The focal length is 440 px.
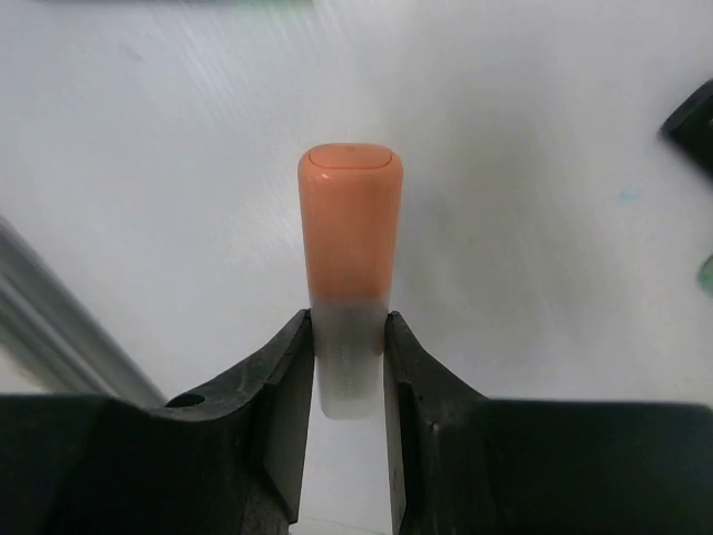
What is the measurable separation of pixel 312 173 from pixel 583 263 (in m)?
0.13

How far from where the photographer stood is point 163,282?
209 millimetres

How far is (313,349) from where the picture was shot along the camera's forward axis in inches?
5.33

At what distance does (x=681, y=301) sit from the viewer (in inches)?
7.20

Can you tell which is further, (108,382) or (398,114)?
(108,382)

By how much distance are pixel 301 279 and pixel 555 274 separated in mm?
110

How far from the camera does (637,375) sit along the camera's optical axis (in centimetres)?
20.4

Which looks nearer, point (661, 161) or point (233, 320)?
point (661, 161)

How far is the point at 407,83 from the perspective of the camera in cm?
15.3

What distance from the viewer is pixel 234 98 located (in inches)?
6.39

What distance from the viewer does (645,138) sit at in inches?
6.01

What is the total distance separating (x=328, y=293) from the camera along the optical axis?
0.402ft

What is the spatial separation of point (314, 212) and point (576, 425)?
8.1cm

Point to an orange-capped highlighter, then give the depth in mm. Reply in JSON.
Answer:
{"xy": [348, 212], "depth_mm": 104}

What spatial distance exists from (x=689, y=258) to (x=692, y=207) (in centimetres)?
2.2

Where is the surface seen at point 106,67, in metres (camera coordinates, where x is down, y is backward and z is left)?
(-0.074, -0.162, 0.097)

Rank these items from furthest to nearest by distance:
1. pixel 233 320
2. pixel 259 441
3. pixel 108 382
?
pixel 108 382
pixel 233 320
pixel 259 441

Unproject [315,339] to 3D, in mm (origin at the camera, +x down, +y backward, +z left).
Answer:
(24, -141, 16)
